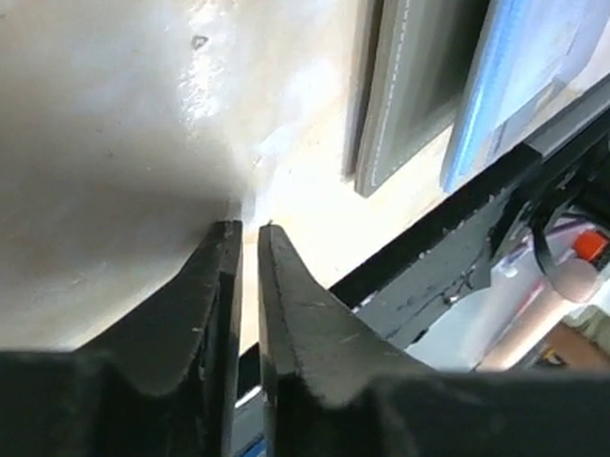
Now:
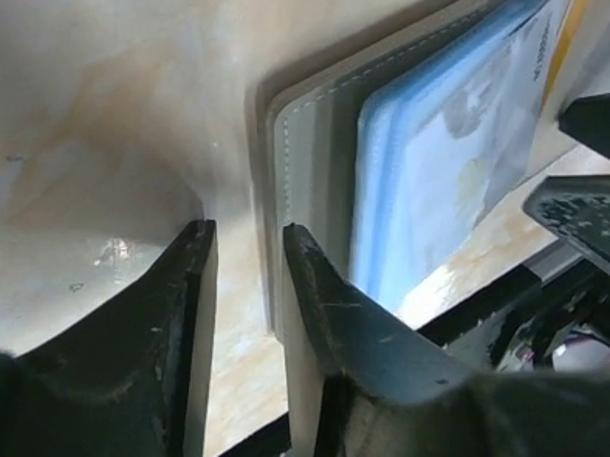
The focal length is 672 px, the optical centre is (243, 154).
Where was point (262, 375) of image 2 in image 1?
[326, 230]
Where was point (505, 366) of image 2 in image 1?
[502, 252]
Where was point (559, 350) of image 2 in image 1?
[549, 234]
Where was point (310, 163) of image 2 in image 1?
out of view
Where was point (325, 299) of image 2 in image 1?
on the gripper
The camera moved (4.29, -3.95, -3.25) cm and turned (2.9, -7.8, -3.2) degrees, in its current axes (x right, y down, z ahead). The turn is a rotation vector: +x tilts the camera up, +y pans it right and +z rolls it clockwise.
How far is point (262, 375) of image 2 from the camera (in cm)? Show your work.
Match in image 1: (326, 230)
Lens distortion: small
With the camera's turn undone = (326, 230) rotated by (-2.9, 7.8, 3.2) degrees = (416, 274)
Shift in x = 416 - 262 = 154 px
Pixels from centre = 416 - 243 = 173 px
Depth = (focal length * move right - pixels from centre * move ahead) / shift = (672 * 4.29 - 173 * (-3.25)) / 154 = (2882.88 - (-562.25)) / 154 = 3445.13 / 154 = 22.4 cm
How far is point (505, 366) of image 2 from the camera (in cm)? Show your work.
Match in image 1: (502, 252)
Lens distortion: small
With the camera's turn undone = (502, 252) rotated by (-2.9, 7.8, 3.2) degrees = (609, 313)
Shift in x = 609 - 505 = 104 px
Pixels from centre = 609 - 243 = 366 px
Depth = (focal length * move right - pixels from centre * move ahead) / shift = (672 * 4.29 - 366 * (-3.25)) / 104 = (2882.88 - (-1189.5)) / 104 = 4072.38 / 104 = 39.2 cm
